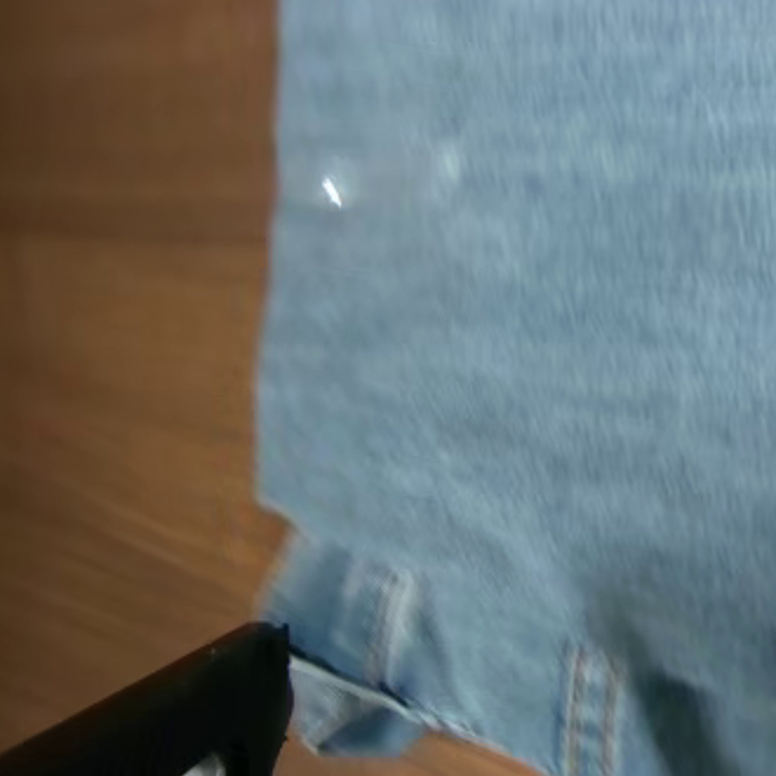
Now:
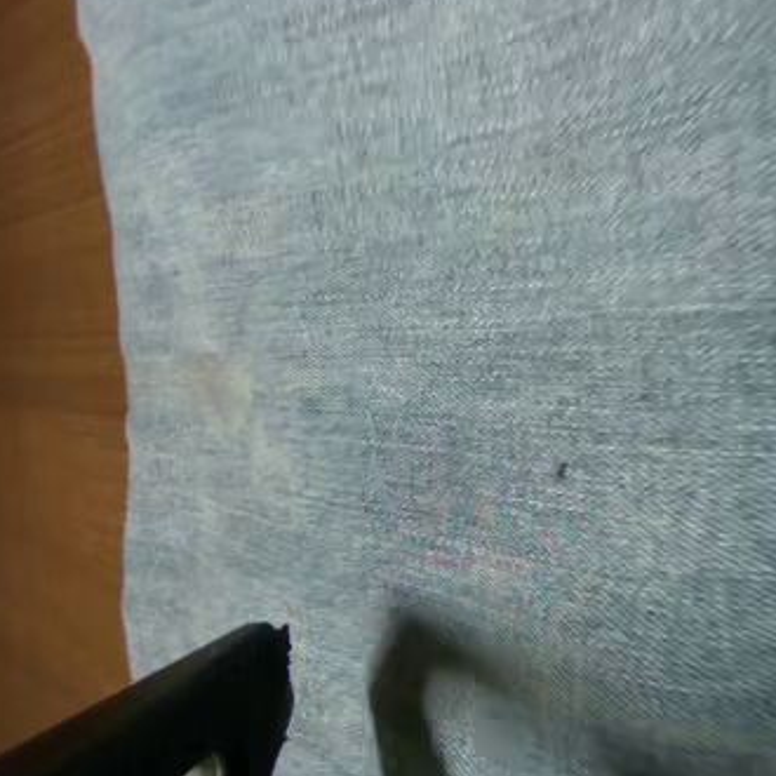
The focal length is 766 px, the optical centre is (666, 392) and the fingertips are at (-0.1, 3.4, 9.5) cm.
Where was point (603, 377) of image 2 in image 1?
out of view
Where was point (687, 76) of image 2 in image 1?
out of view
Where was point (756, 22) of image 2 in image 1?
out of view
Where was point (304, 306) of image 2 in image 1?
[536, 107]
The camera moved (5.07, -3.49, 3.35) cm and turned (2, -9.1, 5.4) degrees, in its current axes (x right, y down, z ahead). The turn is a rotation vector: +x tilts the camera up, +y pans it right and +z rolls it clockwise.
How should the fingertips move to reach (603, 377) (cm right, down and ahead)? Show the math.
Match in image 1: out of view, so can't triangulate
Depth by eye ≈ 9.1 cm
Right of the camera = (x - centre x) * depth / focal length = (603 - 666) * 9.1 / 766 = -0.7 cm
Down from the camera = (y - centre y) * depth / focal length = (377 - 392) * 9.1 / 766 = -0.2 cm
Offset = (right, down, depth) - fingertips = (-0.7, -0.2, 9.1) - (-0.1, 3.4, 9.5) = (-0.6, -3.6, -0.4) cm
Would closing now pinch that exact spot? no
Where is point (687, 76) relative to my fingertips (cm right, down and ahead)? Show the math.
Match in image 1: out of view, so can't triangulate
Depth by eye ≈ 8.4 cm
Right of the camera = (x - centre x) * depth / focal length = (687 - 666) * 8.4 / 766 = 0.2 cm
Down from the camera = (y - centre y) * depth / focal length = (76 - 392) * 8.4 / 766 = -3.5 cm
Offset = (right, down, depth) - fingertips = (0.2, -3.5, 8.4) - (-0.1, 3.4, 9.5) = (0.3, -6.9, -1.1) cm
Would closing now pinch that exact spot? no
